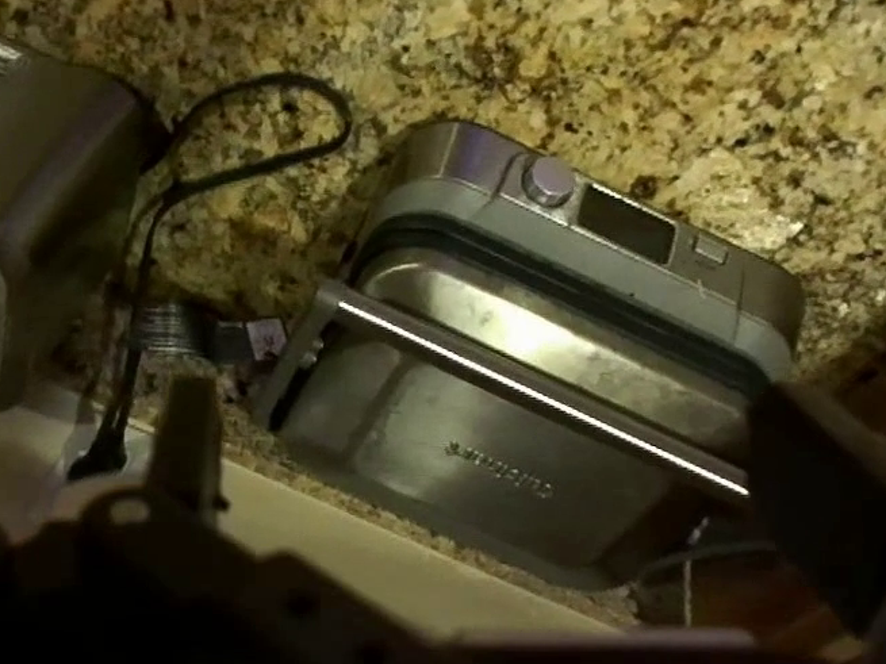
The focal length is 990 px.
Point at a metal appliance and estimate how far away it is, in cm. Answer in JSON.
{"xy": [530, 363], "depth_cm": 60.9}
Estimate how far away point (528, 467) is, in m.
0.65
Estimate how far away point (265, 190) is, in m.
0.76
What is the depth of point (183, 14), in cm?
67.3
